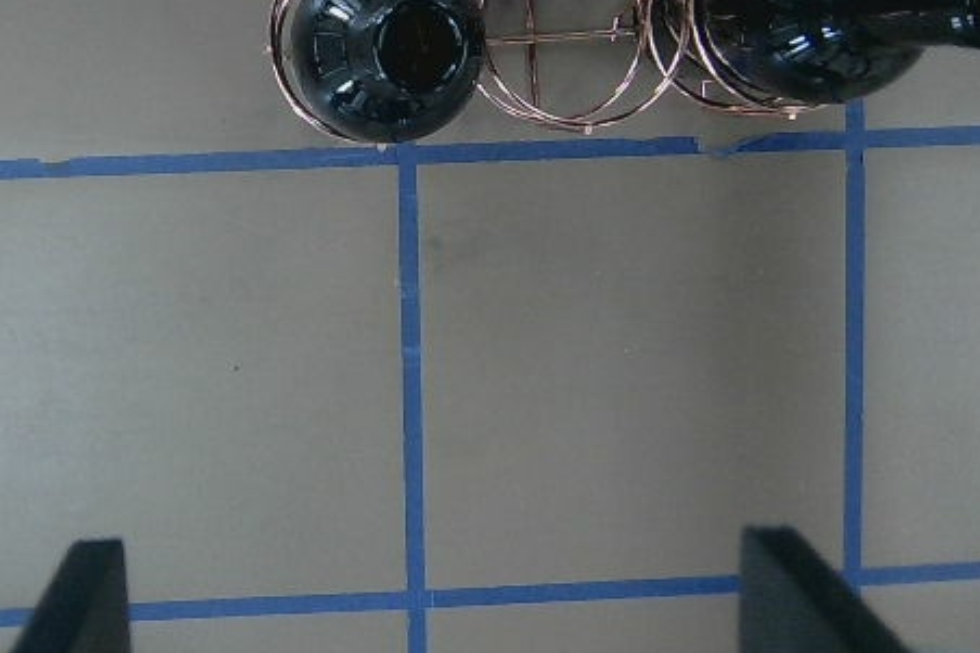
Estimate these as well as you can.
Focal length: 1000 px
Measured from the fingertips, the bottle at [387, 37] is 14.4 centimeters away.
